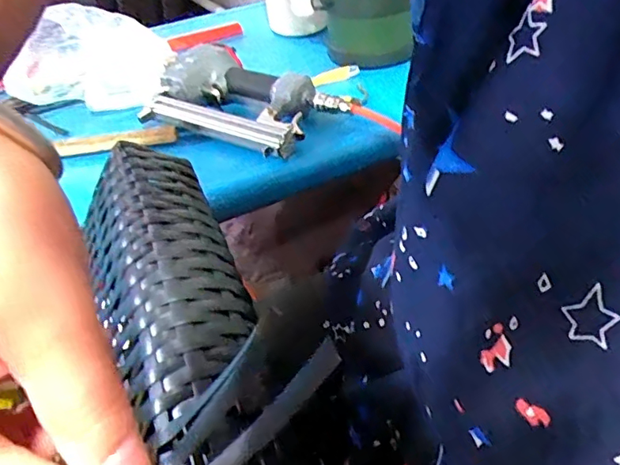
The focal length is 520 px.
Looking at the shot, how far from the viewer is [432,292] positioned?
189 millimetres

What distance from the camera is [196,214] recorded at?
14.45 inches

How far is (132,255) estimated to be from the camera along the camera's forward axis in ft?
1.06

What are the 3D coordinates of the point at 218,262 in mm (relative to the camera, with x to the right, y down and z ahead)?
(-57, 19, 332)

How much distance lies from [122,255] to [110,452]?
20.5cm

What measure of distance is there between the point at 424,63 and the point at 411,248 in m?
0.07

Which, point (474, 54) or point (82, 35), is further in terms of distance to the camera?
point (82, 35)

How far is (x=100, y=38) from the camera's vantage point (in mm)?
817

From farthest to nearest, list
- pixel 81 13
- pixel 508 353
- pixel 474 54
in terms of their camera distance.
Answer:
pixel 81 13, pixel 474 54, pixel 508 353

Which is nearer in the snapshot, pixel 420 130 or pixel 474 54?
pixel 474 54

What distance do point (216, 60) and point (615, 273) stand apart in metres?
0.69

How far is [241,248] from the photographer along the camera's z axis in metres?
1.04

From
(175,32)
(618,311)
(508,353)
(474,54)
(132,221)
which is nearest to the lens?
(618,311)

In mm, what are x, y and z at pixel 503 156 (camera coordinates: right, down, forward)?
(60, -24, 159)

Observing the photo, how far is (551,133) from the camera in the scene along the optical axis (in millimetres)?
151

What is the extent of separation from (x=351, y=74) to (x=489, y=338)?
0.67 meters

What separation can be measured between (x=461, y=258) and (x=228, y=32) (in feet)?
3.03

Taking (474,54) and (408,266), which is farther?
(408,266)

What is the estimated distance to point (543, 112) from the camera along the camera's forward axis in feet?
0.49

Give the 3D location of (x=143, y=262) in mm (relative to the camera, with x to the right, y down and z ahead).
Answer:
(-98, 18, 316)

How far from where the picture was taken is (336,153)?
629 mm

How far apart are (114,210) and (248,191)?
231 millimetres

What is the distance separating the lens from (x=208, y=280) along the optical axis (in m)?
0.31
